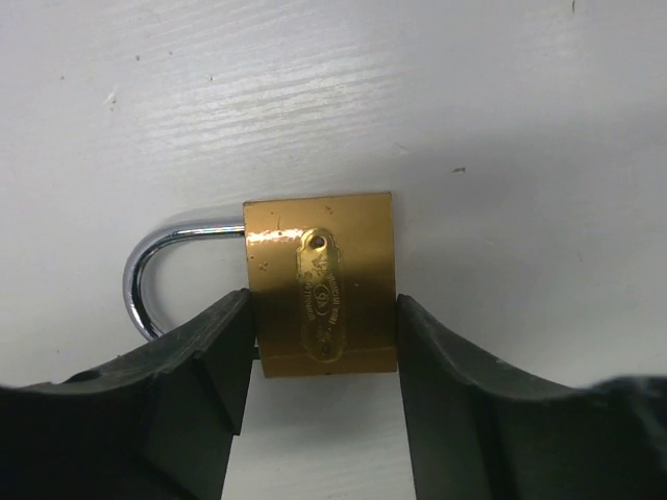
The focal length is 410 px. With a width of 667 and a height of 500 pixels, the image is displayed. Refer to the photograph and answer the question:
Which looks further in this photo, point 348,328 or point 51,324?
point 51,324

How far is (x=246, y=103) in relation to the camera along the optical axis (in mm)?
143

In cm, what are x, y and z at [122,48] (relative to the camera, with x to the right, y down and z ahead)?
(-7.5, -7.1, 14.0)

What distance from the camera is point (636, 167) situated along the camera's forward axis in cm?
14.3

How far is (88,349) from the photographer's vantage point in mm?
169

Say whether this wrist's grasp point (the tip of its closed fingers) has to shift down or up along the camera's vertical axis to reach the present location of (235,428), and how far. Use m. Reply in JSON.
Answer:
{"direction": "down", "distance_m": 0.035}

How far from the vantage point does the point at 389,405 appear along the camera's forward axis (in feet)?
0.552

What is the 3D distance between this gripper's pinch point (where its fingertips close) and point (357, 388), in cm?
4.4

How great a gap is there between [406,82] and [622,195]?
0.088m

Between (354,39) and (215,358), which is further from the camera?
(354,39)

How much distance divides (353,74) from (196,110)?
57 mm

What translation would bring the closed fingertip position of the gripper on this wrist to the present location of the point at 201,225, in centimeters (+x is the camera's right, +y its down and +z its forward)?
(-4.7, -2.7, 0.3)

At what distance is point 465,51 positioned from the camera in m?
0.136

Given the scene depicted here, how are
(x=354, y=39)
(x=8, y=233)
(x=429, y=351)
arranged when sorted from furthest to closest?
(x=8, y=233)
(x=354, y=39)
(x=429, y=351)

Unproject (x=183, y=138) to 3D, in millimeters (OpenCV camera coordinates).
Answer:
(-56, -42, 146)

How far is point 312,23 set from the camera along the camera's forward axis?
0.446ft

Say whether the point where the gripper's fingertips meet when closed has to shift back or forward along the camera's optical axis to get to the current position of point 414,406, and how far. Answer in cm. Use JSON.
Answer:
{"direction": "back", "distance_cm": 4.0}

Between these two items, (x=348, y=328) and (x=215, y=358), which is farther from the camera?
(x=348, y=328)

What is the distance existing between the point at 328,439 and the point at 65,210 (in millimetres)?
140

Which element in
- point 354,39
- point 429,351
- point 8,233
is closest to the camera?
point 429,351

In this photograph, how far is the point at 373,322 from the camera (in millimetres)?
144

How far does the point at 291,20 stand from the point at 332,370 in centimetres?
12.2

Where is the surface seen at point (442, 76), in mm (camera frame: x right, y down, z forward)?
(36, -61, 139)

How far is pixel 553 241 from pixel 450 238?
0.126 ft

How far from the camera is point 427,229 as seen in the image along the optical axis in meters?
0.151

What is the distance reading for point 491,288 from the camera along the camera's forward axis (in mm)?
156

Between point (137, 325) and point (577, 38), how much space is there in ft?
0.620
